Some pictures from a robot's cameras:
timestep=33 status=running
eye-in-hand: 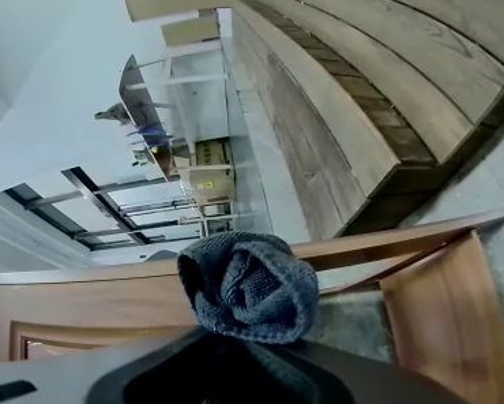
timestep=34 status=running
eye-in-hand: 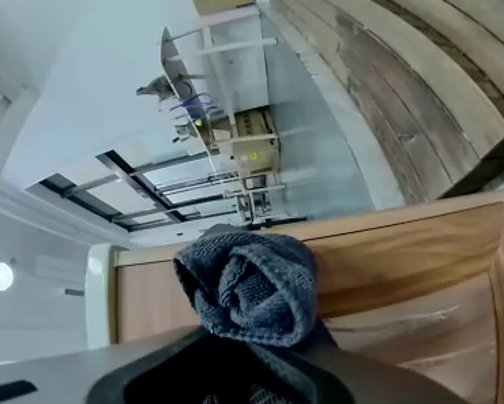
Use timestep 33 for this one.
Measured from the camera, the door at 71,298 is 4.5 inches away.
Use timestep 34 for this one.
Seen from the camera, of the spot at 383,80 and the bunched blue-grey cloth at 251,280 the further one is the spot at 383,80.
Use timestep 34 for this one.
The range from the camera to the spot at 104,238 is 188.2 inches.
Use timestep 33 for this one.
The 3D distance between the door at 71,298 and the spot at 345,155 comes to 17.2 inches.
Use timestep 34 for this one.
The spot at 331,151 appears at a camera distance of 32.0 inches.
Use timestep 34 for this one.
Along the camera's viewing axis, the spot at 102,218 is 184.5 inches out.
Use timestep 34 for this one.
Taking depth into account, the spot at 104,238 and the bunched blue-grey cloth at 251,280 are 246.3 inches apart.
